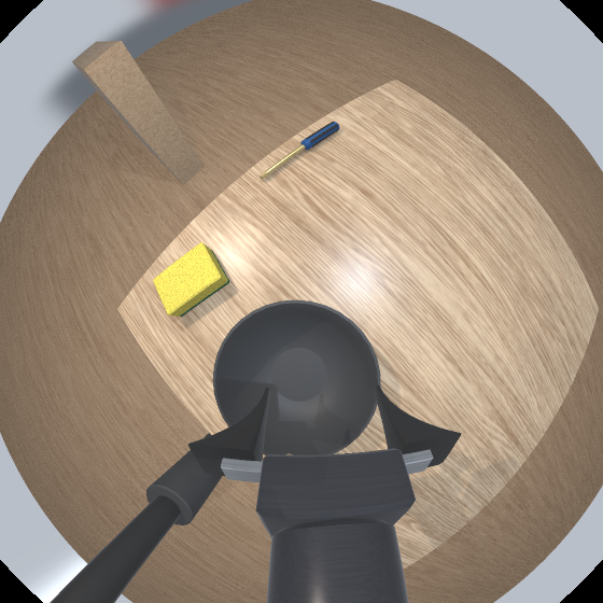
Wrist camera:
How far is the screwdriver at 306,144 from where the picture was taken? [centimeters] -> approximately 31.5 centimetres
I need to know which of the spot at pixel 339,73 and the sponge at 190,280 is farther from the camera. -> the spot at pixel 339,73
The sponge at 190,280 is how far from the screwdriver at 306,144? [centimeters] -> approximately 25.4 centimetres
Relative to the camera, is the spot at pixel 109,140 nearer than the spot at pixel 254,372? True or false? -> false
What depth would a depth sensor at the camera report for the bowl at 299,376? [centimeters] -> approximately 29.0 centimetres
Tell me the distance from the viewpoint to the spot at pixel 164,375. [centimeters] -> approximately 30.3 centimetres
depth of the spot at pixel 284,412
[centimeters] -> approximately 27.9 centimetres
